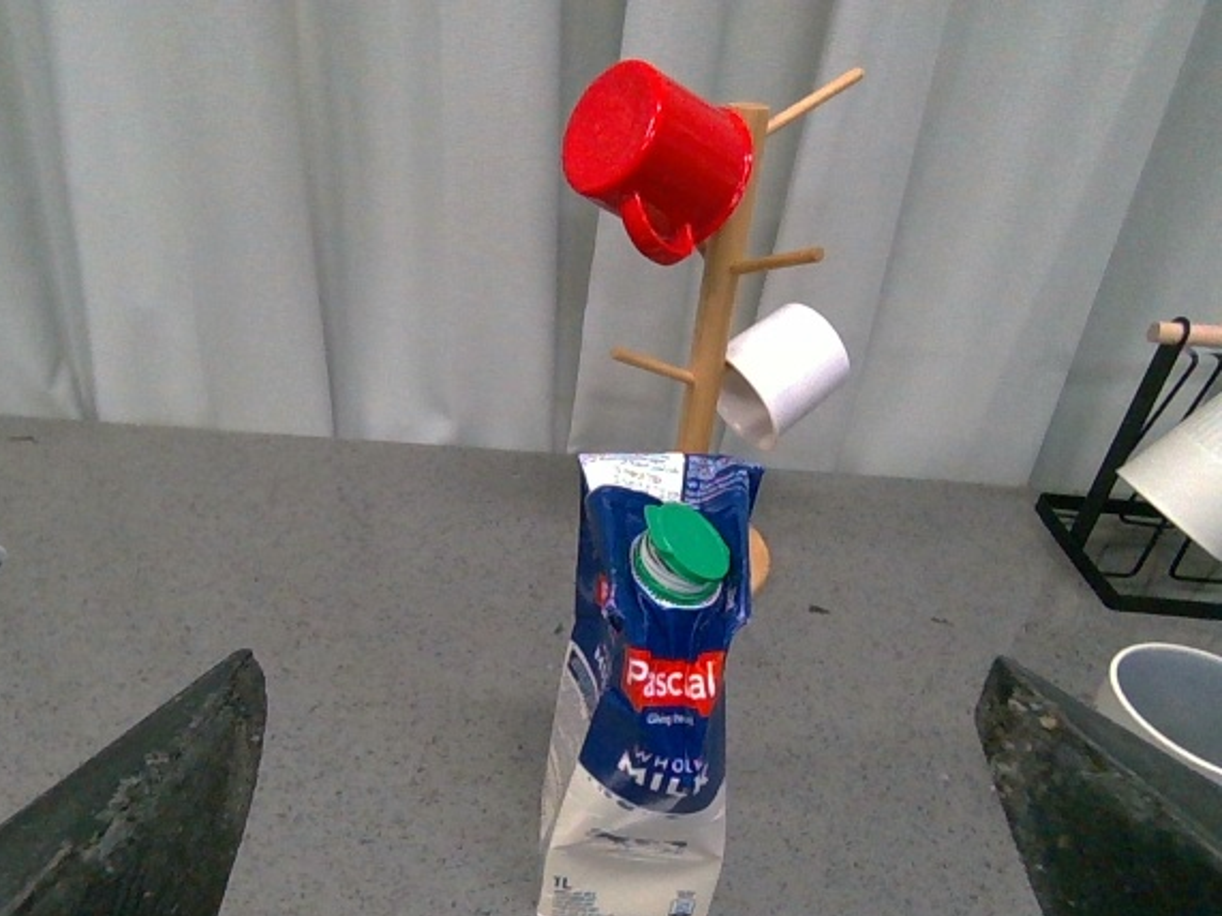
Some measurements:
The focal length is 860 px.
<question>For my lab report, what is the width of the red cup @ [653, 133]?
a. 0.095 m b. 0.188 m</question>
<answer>a</answer>
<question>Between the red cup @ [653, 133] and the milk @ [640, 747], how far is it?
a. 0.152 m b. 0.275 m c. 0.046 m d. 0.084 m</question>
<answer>b</answer>
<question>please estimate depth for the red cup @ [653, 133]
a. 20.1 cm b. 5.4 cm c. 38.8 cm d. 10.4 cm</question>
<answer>c</answer>
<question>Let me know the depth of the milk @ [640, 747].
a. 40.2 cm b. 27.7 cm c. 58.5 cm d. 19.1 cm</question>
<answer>b</answer>
